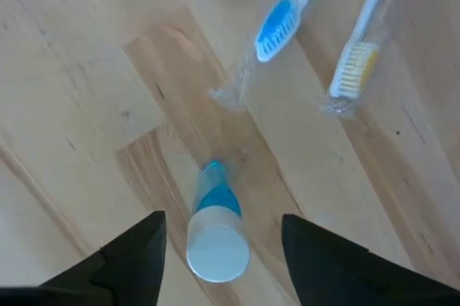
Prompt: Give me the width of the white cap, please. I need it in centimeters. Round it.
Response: ~2cm

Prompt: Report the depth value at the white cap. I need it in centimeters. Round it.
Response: ~11cm

